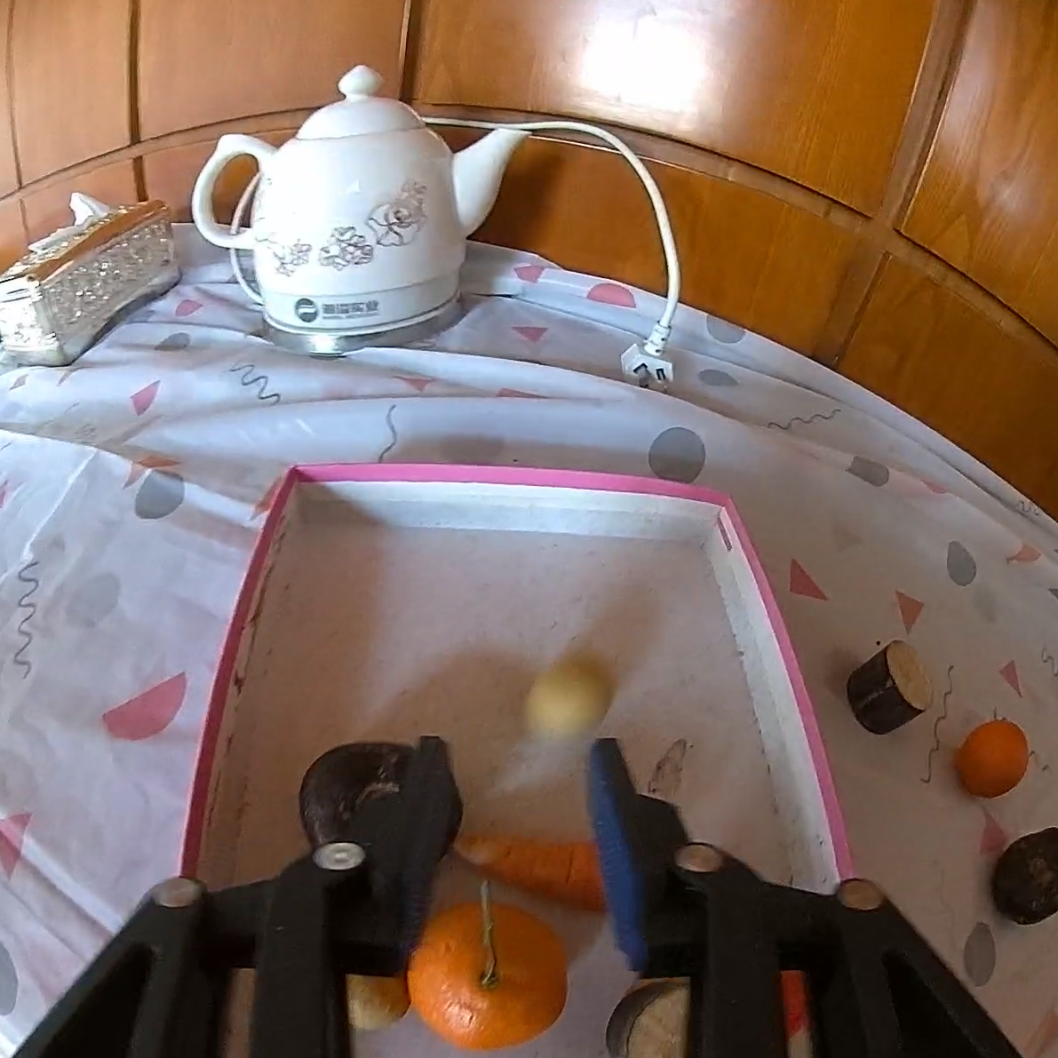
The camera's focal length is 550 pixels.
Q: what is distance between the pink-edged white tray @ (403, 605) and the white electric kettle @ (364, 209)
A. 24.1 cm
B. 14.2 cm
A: A. 24.1 cm
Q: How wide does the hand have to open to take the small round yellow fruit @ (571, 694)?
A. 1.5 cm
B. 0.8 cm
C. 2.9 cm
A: C. 2.9 cm
